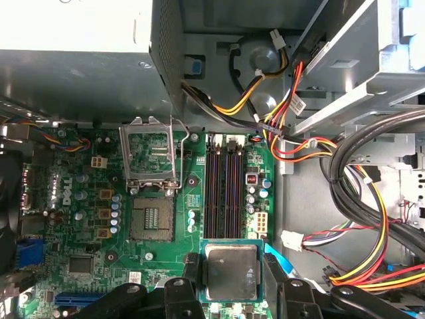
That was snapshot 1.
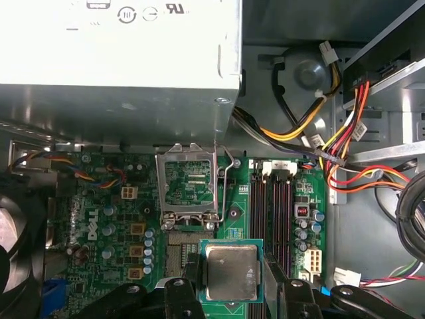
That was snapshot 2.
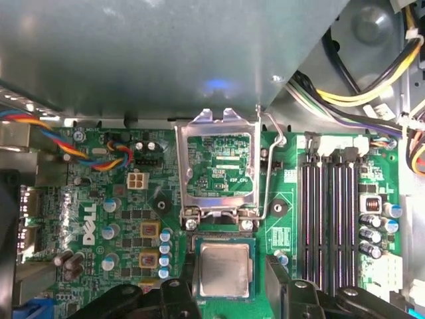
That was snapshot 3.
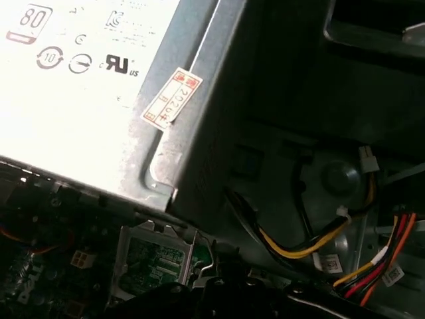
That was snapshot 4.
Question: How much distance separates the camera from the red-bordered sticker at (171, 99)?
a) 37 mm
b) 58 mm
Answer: b

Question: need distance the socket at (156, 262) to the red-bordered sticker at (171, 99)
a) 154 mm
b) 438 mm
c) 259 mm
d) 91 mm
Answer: a

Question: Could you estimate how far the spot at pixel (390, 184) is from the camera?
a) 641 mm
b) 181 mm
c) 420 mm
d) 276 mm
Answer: b

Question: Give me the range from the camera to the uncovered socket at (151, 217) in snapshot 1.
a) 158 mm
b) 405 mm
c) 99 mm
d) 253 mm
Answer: d

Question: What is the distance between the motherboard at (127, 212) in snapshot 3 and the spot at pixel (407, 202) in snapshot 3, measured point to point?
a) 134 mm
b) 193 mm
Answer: b

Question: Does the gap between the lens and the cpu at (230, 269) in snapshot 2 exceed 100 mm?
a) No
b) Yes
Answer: b

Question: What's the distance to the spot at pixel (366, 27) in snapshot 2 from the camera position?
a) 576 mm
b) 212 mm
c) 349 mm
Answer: b

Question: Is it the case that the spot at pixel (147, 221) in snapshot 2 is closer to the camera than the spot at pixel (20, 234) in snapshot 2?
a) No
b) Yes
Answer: a

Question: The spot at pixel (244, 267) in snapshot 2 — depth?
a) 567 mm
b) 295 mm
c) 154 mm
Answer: c

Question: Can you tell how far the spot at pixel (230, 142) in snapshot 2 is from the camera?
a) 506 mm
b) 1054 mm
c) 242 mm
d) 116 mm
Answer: c

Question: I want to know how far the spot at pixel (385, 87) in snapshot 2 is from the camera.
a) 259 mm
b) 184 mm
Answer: b

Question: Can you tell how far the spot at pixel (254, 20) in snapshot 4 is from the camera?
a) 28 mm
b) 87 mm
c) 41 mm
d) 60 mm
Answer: b

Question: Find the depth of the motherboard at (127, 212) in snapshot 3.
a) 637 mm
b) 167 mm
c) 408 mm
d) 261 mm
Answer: b

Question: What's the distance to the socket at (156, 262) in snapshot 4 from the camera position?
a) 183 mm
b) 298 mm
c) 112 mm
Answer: a

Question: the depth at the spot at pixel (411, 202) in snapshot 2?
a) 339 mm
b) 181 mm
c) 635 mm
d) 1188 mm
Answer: b

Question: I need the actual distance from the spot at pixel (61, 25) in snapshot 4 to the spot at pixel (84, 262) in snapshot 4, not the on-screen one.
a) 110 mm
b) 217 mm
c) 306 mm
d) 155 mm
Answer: d

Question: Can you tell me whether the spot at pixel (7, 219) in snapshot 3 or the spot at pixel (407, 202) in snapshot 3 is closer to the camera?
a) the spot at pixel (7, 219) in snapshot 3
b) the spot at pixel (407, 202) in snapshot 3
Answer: a

